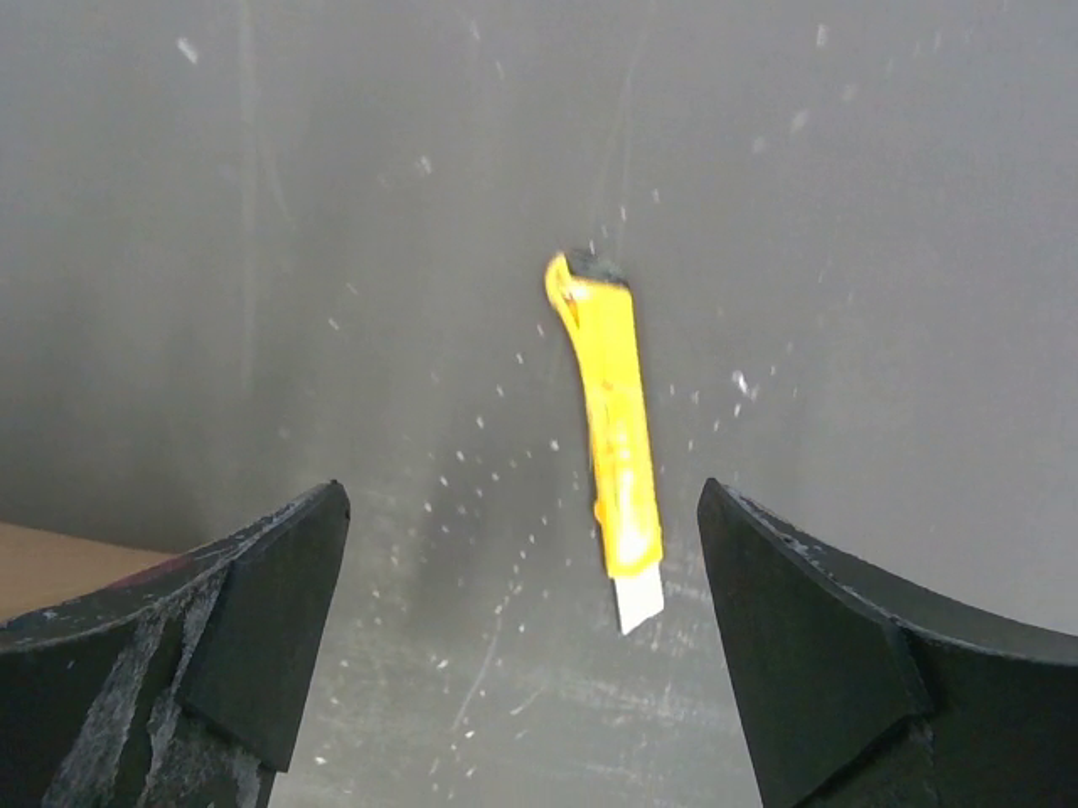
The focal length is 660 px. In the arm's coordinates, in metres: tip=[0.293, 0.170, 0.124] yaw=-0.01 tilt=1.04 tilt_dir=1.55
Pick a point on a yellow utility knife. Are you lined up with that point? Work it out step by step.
Yellow utility knife: pixel (590, 293)
Where the gripper would land if it went straight down: (516, 508)
Gap right in the picture ≈ 0.028 m
Gap up in the picture ≈ 0.084 m
Picture right, in the arm's axes = (cos(yaw), sin(yaw)) = (cos(-0.01), sin(-0.01)) = (1.000, -0.010)
Picture up, in the arm's axes = (-sin(yaw), cos(yaw)) = (0.010, 1.000)
Move = gap right × picture right + gap up × picture up = 0.028 × (1.000, -0.010) + 0.084 × (0.010, 1.000) = (0.029, 0.084) m
Goal = tip + move = (0.293, 0.170) + (0.029, 0.084) = (0.322, 0.254) m
Length of the move = √(0.029² + 0.084²) = 0.089 m
Lined up (within 0.02 m)? 0.089 ≥ 0.02, so no
